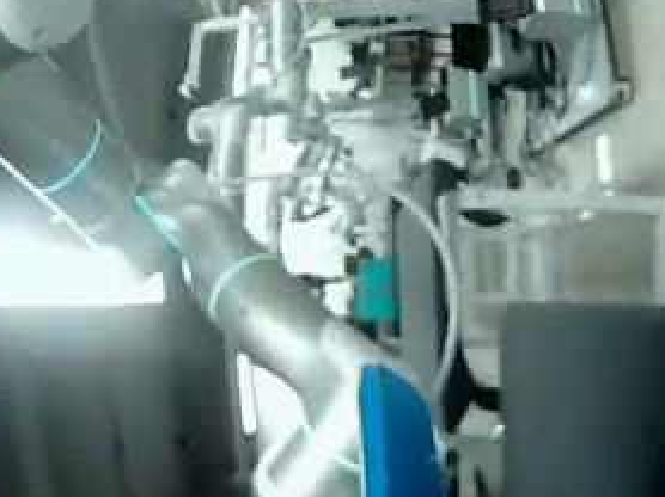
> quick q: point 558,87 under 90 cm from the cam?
No
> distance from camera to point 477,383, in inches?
The depth is 47.4 in.
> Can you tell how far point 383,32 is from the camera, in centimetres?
Estimated at 192.7 cm.
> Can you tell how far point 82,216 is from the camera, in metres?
0.493 m from the camera.
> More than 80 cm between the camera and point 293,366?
No
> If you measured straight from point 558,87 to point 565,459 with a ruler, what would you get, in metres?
The distance is about 1.813 m.
